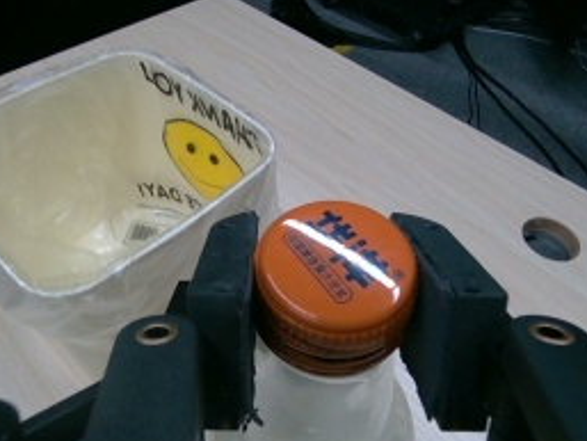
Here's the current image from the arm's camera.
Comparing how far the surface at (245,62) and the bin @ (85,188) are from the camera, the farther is the surface at (245,62).
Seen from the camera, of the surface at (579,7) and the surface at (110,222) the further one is the surface at (579,7).
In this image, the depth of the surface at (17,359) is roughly 33.9cm.
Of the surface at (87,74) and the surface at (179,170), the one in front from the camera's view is the surface at (87,74).
